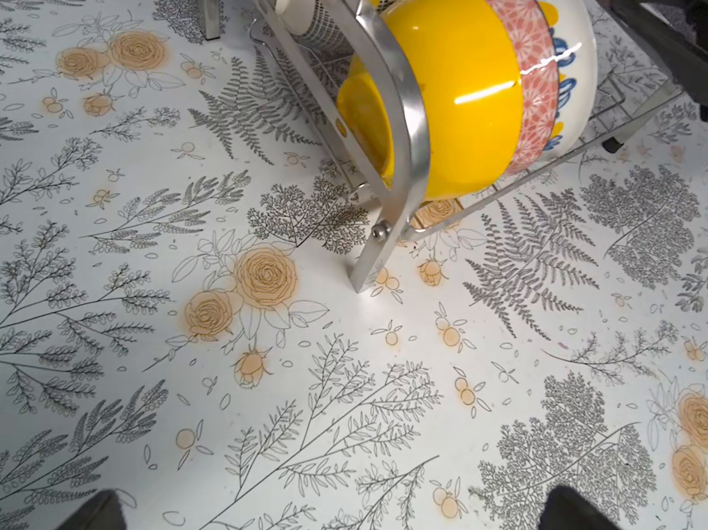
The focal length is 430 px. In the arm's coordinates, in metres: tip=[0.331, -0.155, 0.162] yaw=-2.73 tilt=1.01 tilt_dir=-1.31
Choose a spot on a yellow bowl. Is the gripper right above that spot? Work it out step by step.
Yellow bowl: pixel (447, 28)
Going straight down, the gripper lands at: (262, 519)
Gap right in the image ≈ 0.058 m
Gap up in the image ≈ 0.188 m
Image right, in the arm's axes = (cos(yaw), sin(yaw)) = (cos(-2.73), sin(-2.73)) = (-0.916, -0.400)
Image up, in the arm's axes = (-sin(yaw), cos(yaw)) = (0.400, -0.916)
Move = gap right * image right + gap up * image up = 0.058 * (-0.916, -0.400) + 0.188 * (0.400, -0.916) = (0.022, -0.195) m
New position = tip + move = (0.331, -0.155) + (0.022, -0.195) = (0.353, -0.350) m
Distance to move = sqrt(0.022^2 + (-0.195)^2) = 0.196 m
Lined up (within 0.02 m)? 0.196 >= 0.02, so no
